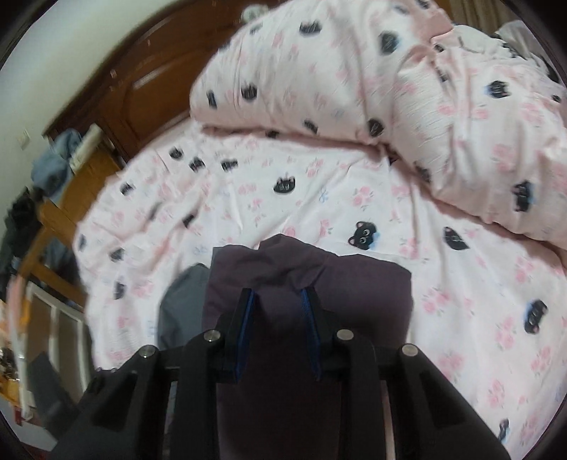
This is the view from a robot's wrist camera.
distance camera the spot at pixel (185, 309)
The camera is 0.17 metres from the spot at pixel (185, 309).
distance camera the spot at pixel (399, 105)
The camera is 0.17 metres from the spot at pixel (399, 105).
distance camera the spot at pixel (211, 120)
The camera is 0.38 metres from the spot at pixel (211, 120).
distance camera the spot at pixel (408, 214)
The camera is 0.20 metres from the spot at pixel (408, 214).
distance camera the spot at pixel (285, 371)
The camera is 0.11 metres from the spot at pixel (285, 371).
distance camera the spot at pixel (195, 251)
The camera is 0.24 metres from the spot at pixel (195, 251).
